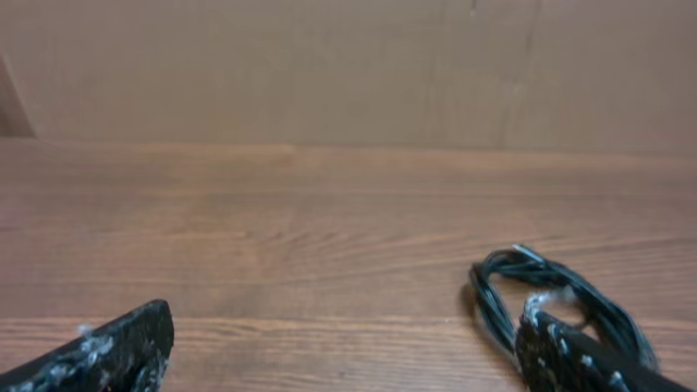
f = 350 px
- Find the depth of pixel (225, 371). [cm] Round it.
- 26 cm
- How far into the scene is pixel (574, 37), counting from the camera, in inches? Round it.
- 21 in
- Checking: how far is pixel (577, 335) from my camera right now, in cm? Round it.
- 7 cm
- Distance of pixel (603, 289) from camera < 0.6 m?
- Yes
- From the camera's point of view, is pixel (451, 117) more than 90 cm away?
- No
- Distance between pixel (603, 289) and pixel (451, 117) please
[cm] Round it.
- 35 cm
